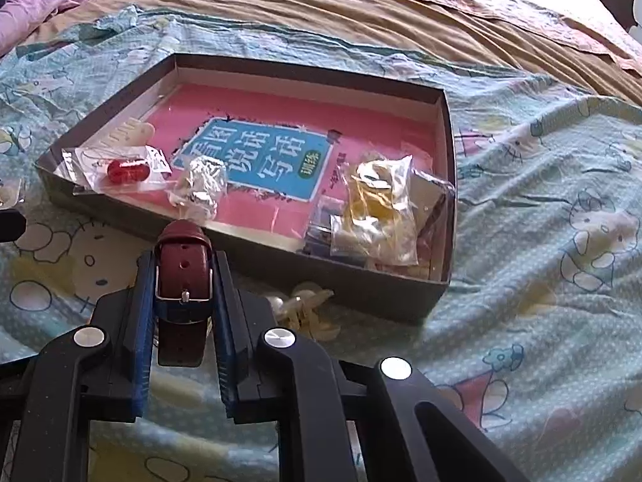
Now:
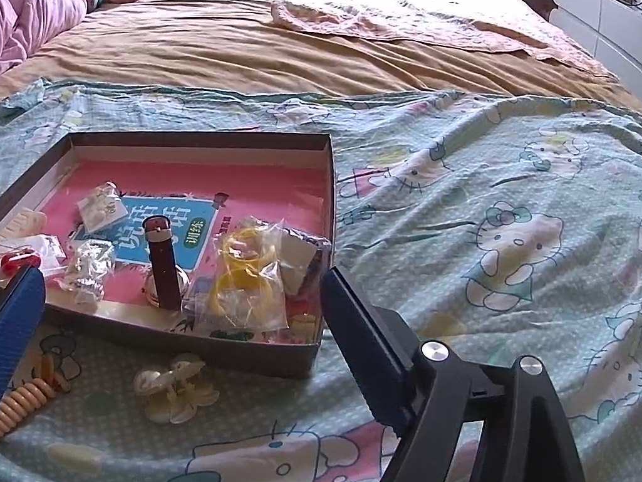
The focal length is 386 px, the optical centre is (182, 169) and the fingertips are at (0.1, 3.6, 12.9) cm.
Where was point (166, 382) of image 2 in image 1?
[291, 309]
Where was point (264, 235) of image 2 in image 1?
[394, 170]
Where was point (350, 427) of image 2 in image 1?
[460, 378]
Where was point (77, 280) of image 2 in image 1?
[191, 194]
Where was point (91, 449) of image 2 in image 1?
[190, 381]
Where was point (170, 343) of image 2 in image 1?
[295, 269]
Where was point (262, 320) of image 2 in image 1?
[395, 252]
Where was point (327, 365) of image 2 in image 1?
[439, 314]
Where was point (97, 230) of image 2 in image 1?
[205, 150]
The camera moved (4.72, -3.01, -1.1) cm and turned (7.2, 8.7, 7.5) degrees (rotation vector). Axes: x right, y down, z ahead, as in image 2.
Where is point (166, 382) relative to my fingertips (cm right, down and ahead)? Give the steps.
Match in image 1: (291, 309)
Lens distortion: too large to triangulate
Depth by eye ≈ 18.8 cm
Right of the camera ≈ -0.9 cm
Down from the camera ≈ 11.7 cm
Offset = (right, down, depth) − fingertips = (-0.9, 11.7, 18.8) − (0.1, 3.6, 12.9) = (-1.0, 8.1, 5.9) cm
If I closed now, would that point be between the fingertips? no
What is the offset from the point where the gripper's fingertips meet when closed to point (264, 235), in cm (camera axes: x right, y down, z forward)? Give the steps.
Match in image 1: (394, 170)
Lens distortion: too large to triangulate
Depth by eye ≈ 24.7 cm
Right of the camera ≈ 5.4 cm
Down from the camera ≈ 4.4 cm
Offset = (right, down, depth) − fingertips = (5.4, 4.4, 24.7) − (0.1, 3.6, 12.9) = (5.3, 0.8, 11.8) cm
If I closed now, would that point be between the fingertips? no
